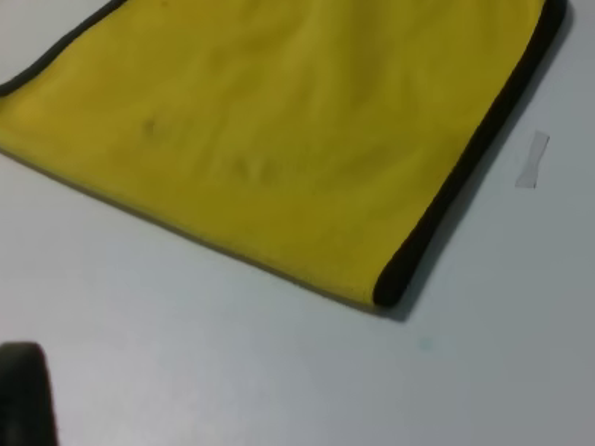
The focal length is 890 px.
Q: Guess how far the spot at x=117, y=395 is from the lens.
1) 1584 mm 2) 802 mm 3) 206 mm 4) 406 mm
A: 4
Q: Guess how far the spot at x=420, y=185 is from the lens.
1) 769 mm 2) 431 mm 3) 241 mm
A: 2
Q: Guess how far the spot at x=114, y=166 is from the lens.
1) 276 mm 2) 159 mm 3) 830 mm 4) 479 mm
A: 4
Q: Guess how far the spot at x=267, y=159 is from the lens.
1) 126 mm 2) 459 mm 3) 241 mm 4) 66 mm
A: 2
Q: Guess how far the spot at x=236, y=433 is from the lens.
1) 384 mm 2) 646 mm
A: 1
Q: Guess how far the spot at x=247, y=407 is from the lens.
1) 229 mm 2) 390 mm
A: 2
